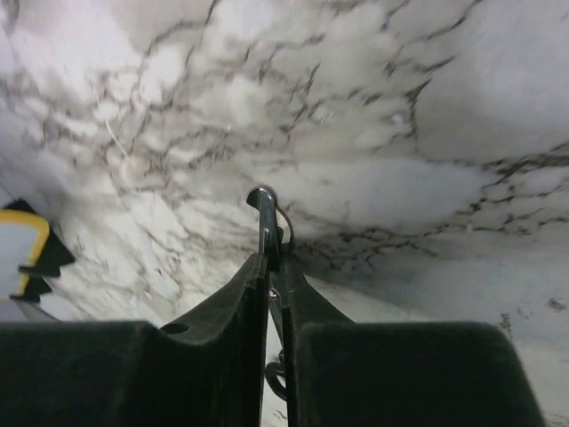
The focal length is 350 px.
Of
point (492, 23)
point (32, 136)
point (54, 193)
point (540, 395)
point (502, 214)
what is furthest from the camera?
point (54, 193)

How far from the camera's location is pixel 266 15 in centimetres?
9.7

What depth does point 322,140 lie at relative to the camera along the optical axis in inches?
4.30

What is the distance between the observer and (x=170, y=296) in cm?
24.1

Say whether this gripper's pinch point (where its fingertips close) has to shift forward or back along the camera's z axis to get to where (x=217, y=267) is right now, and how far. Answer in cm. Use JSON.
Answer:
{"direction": "forward", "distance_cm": 3.7}

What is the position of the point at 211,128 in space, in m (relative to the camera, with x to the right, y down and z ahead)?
(-0.029, -0.033, 0.132)

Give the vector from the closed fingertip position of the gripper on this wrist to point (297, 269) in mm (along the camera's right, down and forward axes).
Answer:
(9, -1, -29)

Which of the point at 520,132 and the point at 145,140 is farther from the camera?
the point at 145,140

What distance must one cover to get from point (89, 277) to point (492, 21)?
1.143 ft

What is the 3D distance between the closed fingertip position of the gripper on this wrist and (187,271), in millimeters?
81

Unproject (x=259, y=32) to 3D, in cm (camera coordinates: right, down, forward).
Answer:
(-0.8, -5.3, 10.1)

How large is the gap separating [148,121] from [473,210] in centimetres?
12.9

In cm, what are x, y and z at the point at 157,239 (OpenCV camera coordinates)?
(-7.6, 1.4, 20.4)

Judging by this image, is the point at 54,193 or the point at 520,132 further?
the point at 54,193

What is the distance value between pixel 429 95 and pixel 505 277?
0.059m

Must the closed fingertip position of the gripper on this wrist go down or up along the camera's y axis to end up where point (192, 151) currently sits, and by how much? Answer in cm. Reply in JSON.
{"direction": "up", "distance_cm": 4.6}

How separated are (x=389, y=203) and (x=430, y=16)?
0.052 meters

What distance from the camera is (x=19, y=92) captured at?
0.644ft

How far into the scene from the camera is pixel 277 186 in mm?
130

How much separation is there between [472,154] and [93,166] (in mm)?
192

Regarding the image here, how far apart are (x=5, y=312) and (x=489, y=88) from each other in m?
0.830

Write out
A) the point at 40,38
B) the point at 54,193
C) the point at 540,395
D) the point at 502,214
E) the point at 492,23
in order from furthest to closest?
the point at 54,193 → the point at 40,38 → the point at 540,395 → the point at 502,214 → the point at 492,23

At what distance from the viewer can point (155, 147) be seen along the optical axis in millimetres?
157

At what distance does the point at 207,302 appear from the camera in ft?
0.299

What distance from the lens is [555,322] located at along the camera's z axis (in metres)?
0.101

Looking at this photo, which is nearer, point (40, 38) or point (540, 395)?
point (540, 395)

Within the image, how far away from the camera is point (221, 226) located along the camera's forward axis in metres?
0.163
